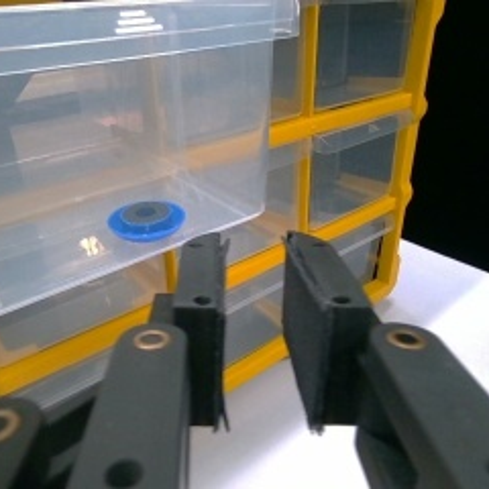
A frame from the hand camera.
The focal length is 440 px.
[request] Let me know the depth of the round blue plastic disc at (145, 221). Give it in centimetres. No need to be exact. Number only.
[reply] 15
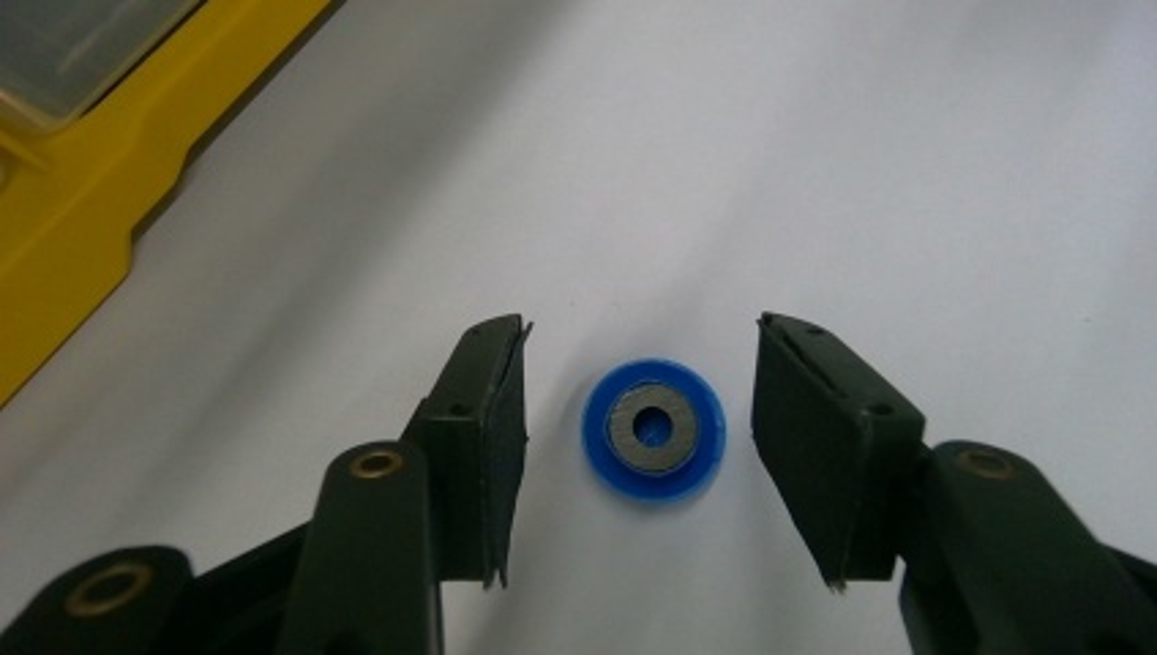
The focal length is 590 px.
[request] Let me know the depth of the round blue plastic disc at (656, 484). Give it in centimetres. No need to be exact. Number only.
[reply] 12
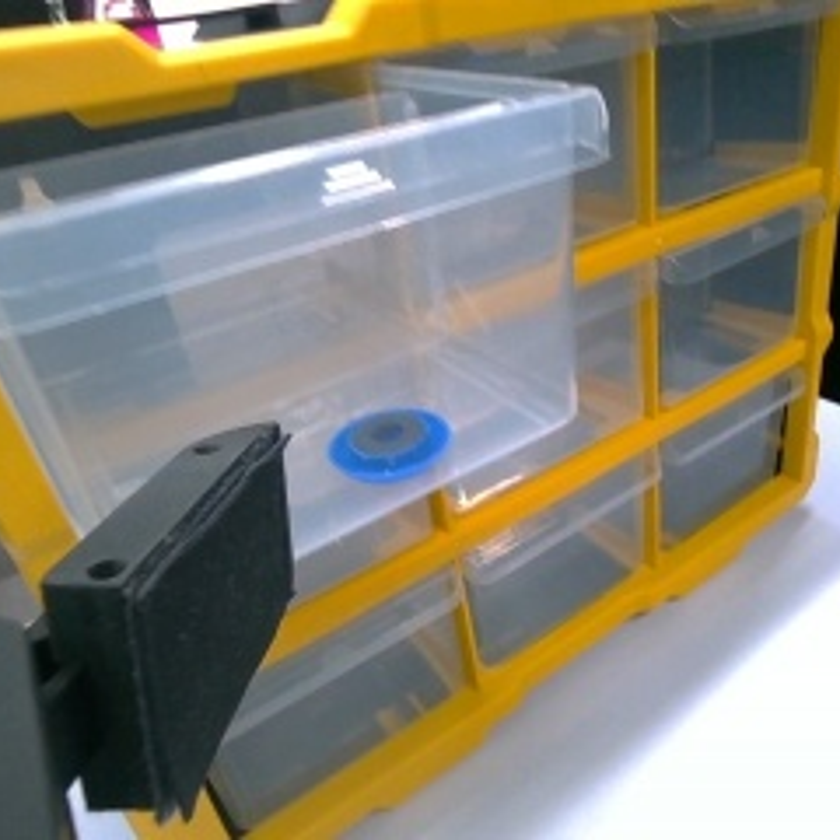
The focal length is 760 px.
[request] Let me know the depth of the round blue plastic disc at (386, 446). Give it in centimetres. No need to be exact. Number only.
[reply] 16
